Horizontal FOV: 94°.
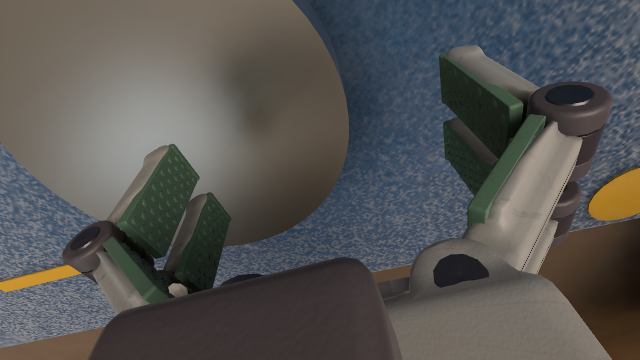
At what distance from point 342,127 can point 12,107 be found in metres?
0.176

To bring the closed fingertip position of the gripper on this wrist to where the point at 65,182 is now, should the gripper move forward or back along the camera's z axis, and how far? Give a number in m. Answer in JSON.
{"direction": "forward", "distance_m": 0.056}

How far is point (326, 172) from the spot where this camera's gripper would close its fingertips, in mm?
58

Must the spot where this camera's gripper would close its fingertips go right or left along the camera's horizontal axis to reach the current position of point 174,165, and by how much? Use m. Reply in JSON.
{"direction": "left", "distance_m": 0.059}

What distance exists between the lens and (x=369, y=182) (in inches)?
10.18

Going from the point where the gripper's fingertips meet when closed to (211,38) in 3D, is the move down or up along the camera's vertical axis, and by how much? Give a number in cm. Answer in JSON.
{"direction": "up", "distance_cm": 5.2}

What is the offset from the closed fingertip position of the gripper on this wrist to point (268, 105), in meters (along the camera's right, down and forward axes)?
(-0.026, -0.027, 0.026)

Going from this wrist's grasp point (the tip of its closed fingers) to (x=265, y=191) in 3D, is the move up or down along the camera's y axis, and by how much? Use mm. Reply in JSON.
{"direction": "down", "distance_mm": 21}

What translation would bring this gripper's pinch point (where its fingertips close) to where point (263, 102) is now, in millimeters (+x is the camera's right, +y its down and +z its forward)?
(-29, -28, 25)

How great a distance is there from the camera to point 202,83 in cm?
15.2

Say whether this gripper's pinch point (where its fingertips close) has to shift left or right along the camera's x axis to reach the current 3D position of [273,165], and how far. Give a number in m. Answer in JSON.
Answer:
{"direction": "left", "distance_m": 0.028}

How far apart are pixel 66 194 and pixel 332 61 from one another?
0.635ft

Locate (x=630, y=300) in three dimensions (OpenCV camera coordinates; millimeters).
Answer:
(460, 179, 442)

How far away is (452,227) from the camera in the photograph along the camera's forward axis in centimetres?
30.1

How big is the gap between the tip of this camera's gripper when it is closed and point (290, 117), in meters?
0.040

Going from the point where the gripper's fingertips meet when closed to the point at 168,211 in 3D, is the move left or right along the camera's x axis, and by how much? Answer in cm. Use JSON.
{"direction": "left", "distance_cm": 5.6}

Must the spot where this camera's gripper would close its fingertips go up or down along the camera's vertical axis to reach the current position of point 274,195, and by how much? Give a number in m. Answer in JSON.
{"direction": "down", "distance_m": 0.024}

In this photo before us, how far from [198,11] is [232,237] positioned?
0.156 meters

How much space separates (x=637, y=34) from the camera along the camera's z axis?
0.186m

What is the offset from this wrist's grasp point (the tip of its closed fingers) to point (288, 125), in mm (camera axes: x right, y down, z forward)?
(-16, -17, 34)
